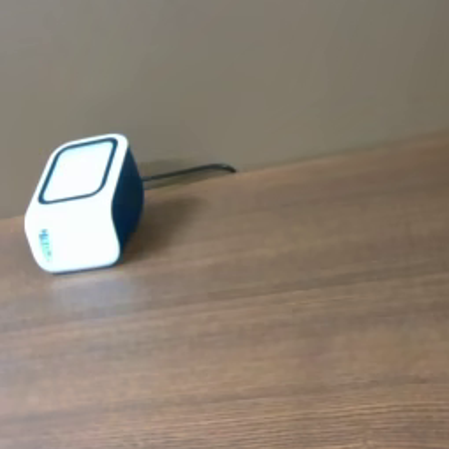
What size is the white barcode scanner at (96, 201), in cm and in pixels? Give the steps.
Physical size ~ 11.1 cm
Endpoints: (27, 212), (142, 195)
Size in the image = sqrt((142 - 27)**2 + (212 - 195)**2) = 116 px
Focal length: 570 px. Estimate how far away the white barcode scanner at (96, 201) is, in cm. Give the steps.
Depth = focal length * physical size / size in the image = 570 * 11.1 / 116 = 54.5 cm
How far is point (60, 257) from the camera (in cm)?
52.6
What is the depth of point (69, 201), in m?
0.519
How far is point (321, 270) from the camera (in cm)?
43.9
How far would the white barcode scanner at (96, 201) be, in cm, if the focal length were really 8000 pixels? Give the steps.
Depth = focal length * physical size / size in the image = 8000 * 11.1 / 116 = 765.5 cm
